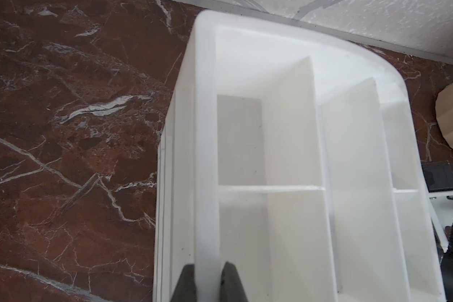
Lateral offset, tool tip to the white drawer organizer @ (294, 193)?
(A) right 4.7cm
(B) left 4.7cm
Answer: A
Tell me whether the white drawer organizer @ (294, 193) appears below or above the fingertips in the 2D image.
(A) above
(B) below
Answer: A
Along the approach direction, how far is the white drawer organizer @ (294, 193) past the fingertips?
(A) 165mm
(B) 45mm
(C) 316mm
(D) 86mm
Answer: B
